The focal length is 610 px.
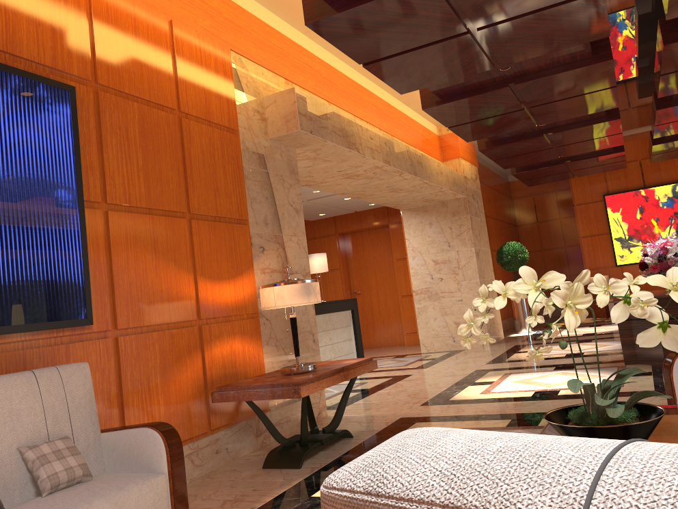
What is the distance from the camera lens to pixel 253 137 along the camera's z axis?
5603 millimetres

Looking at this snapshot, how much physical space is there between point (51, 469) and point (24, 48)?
2.33 m

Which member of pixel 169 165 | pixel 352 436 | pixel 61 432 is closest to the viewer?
pixel 61 432

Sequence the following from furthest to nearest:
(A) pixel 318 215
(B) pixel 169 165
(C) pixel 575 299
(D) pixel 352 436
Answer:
(A) pixel 318 215, (D) pixel 352 436, (B) pixel 169 165, (C) pixel 575 299

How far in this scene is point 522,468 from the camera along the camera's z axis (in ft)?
1.12

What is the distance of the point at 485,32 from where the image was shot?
5.30 m

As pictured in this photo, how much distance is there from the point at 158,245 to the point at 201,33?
1999 mm

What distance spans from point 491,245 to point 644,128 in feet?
14.5

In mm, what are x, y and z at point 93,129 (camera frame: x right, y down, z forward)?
(-1562, -795, 3842)

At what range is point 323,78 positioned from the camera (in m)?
7.14

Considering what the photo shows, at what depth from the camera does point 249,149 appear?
18.1 feet

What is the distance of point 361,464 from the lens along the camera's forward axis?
0.42 m

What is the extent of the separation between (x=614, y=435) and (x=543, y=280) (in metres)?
0.46

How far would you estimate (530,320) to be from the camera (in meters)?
1.65

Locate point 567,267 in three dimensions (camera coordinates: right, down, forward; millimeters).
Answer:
(6372, 369, 16863)

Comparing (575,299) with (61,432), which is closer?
(575,299)

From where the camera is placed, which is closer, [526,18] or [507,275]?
[526,18]

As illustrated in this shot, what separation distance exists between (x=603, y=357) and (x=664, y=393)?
2.66m

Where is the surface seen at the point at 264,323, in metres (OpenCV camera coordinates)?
(-0.65, 0.60, 5.32)

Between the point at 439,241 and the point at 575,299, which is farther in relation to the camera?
the point at 439,241

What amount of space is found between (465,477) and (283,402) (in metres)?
5.21

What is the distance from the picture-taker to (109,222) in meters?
3.85

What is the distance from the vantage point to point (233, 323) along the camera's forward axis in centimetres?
485
